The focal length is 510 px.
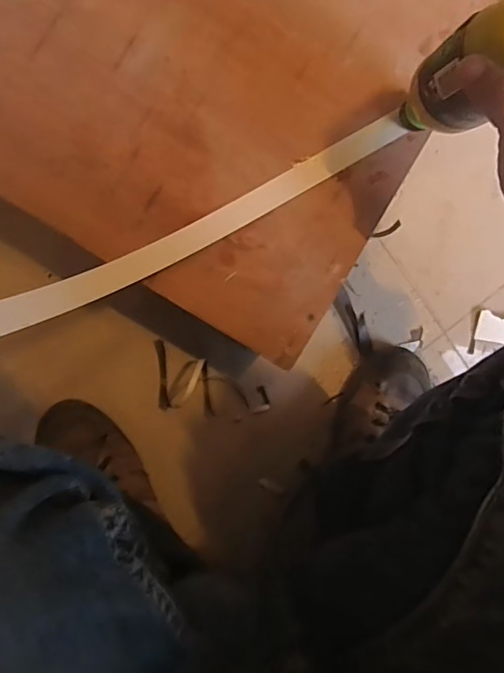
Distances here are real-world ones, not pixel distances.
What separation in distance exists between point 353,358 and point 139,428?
0.807 feet

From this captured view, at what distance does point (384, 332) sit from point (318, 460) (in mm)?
160

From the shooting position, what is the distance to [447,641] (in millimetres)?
266

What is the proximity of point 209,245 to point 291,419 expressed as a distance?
240mm

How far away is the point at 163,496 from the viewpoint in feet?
1.842

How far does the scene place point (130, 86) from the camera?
0.390m

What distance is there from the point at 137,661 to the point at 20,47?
16.25 inches

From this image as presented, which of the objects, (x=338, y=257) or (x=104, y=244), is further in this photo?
(x=338, y=257)

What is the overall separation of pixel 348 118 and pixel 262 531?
428 mm

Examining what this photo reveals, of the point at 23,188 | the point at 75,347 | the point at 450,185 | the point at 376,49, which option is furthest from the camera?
the point at 450,185

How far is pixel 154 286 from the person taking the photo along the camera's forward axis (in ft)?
1.356

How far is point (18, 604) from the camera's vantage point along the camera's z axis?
0.148 meters

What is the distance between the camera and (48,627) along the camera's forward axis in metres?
0.157

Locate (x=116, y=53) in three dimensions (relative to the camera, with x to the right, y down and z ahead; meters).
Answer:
(-0.110, -0.231, 0.384)

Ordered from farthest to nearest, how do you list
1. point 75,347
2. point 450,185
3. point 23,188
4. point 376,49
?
point 450,185 > point 75,347 > point 376,49 > point 23,188

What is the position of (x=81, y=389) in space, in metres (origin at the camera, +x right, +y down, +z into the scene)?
(-0.183, 0.054, 0.535)

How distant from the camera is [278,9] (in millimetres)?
408

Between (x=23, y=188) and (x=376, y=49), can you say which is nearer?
(x=23, y=188)

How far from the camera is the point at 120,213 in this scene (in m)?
0.398

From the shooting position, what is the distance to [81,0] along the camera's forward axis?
37.3 centimetres

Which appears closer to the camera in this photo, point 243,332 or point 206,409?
point 243,332

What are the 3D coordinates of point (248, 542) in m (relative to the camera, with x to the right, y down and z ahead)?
(-0.007, 0.217, 0.573)

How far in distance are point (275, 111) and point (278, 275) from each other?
139mm
